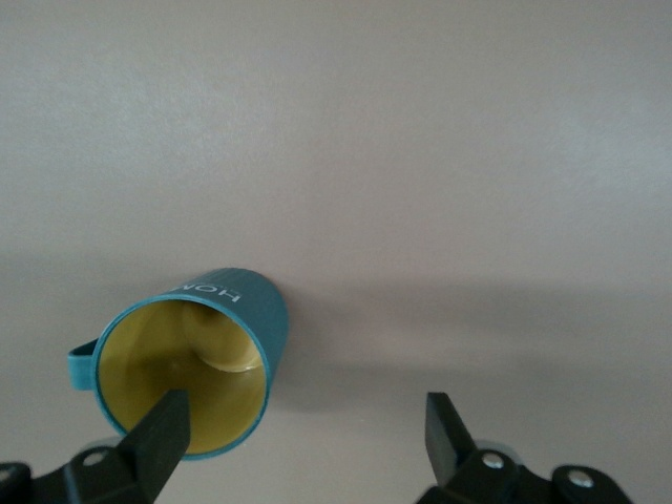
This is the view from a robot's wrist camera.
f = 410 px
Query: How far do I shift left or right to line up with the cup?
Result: Left: 7.9 cm.
